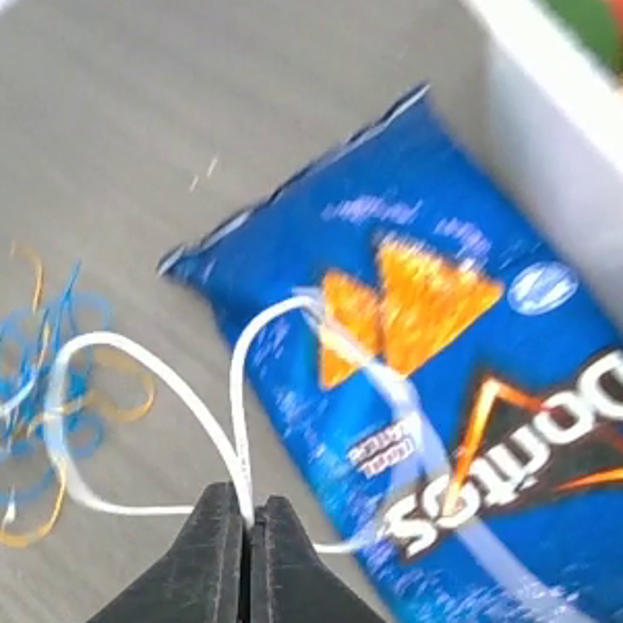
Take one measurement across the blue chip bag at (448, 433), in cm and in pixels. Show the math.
Physical span: about 16.2 cm
Edges: (340, 530), (594, 303)
Apparent span = sqrt((594 - 340)^2 + (530 - 303)^2) = 341 px
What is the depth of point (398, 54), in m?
0.518
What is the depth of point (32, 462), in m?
0.432
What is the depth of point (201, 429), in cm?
42.5
